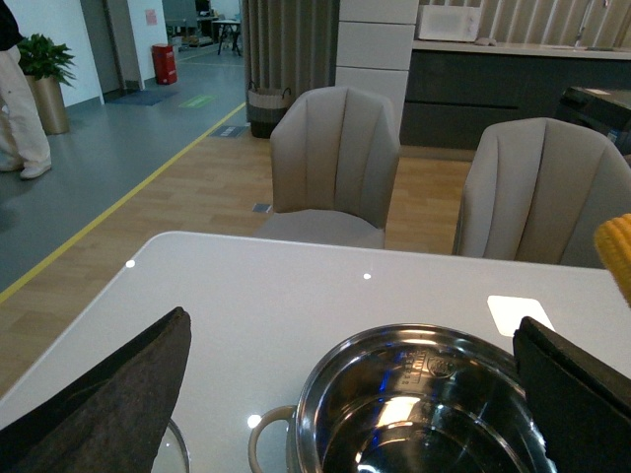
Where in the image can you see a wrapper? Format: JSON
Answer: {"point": null}
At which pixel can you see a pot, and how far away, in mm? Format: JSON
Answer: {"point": [414, 404], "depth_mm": 404}
